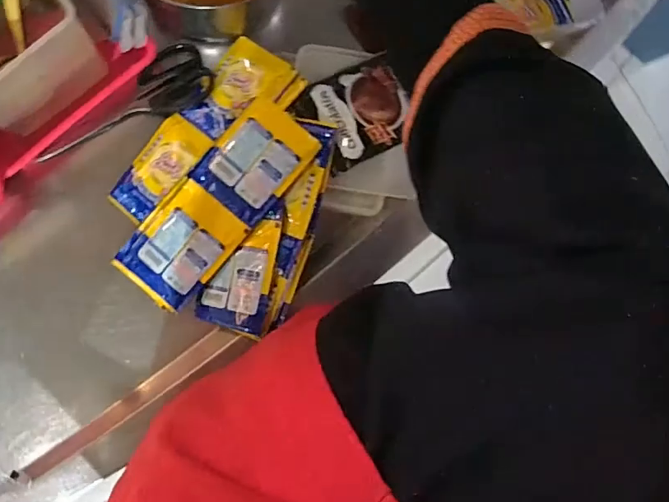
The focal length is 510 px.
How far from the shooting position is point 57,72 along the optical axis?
1.263 feet

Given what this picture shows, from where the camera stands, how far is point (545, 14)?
0.516 m

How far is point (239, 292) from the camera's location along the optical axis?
0.463 m

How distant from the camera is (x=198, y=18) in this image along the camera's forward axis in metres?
0.467

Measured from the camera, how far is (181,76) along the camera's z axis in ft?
1.544

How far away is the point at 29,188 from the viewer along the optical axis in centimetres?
47.7

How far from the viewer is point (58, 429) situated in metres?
0.472
